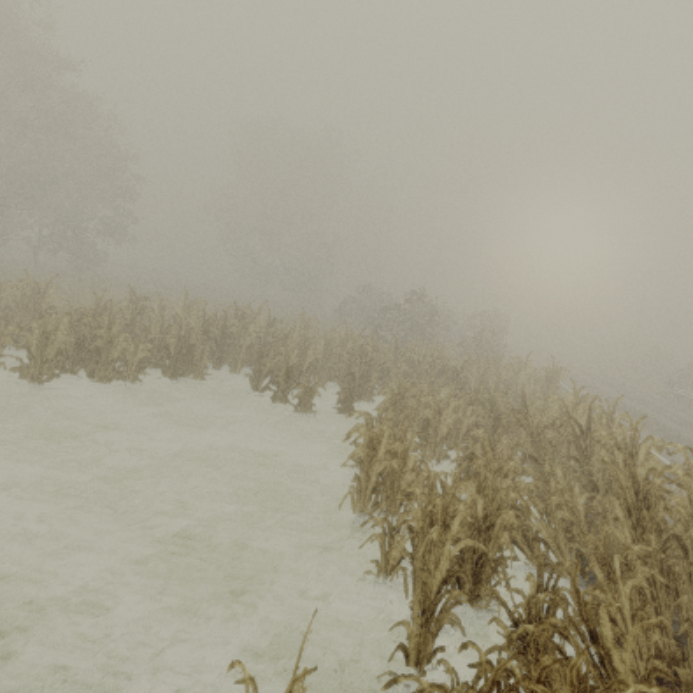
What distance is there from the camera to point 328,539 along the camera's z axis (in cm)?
888

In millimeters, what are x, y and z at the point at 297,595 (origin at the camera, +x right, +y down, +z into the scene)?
(-512, 2859, 7275)

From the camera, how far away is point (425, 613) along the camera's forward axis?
525 centimetres

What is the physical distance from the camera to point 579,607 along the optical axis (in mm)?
4072

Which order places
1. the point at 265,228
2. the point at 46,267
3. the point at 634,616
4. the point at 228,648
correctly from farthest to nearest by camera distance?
1. the point at 265,228
2. the point at 46,267
3. the point at 228,648
4. the point at 634,616

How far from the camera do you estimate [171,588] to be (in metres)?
7.03

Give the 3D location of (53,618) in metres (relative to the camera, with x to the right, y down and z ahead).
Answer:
(-2.74, 2.52, 6.24)

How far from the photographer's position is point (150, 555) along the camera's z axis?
767 cm

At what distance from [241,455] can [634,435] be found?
24.7ft

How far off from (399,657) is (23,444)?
24.3 ft

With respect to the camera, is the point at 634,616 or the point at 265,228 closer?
the point at 634,616

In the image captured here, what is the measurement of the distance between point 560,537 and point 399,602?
7.19ft

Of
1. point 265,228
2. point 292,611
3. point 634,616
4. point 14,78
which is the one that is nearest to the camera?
point 634,616

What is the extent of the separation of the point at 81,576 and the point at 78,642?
1.16 m

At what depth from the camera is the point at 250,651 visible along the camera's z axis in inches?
243

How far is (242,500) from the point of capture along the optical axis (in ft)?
32.0

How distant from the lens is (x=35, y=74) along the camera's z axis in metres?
29.8

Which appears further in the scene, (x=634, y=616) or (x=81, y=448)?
(x=81, y=448)

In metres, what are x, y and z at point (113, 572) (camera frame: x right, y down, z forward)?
(-2.56, 2.46, 7.17)

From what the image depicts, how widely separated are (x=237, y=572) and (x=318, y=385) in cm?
654

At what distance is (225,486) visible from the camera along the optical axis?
10.2 metres

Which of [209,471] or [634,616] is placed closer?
[634,616]
